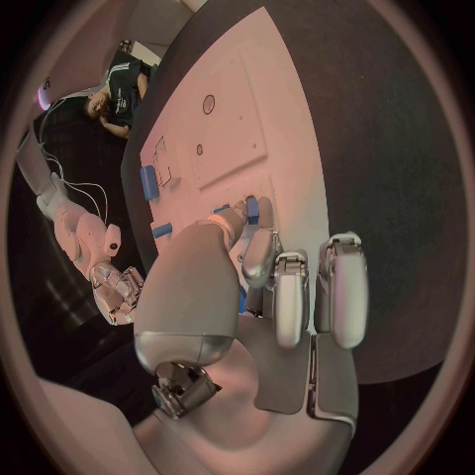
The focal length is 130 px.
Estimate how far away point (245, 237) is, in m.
0.17
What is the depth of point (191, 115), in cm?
16.5
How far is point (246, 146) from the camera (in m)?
0.14
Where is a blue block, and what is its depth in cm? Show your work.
Location: (147, 173)
Opposite edges: (146, 166), (152, 197)
Apparent size = sqrt((152 - 146)^2 + (197 - 166)^2) = 32 px
Real size: about 6.1 cm
Depth = focal length * real size / apparent size = 130 * 6.1 / 32 = 24.8 cm
